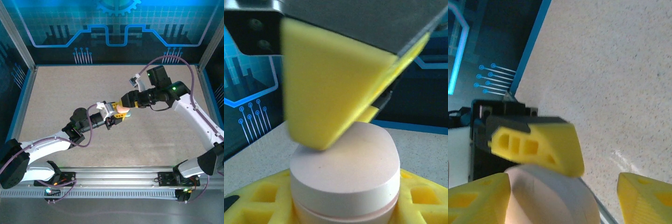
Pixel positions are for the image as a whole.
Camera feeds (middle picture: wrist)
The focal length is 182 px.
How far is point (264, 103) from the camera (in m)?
0.72
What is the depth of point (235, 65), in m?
0.60
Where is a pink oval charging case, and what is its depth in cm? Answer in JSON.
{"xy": [347, 163], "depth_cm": 6.0}
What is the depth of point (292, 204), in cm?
6.0
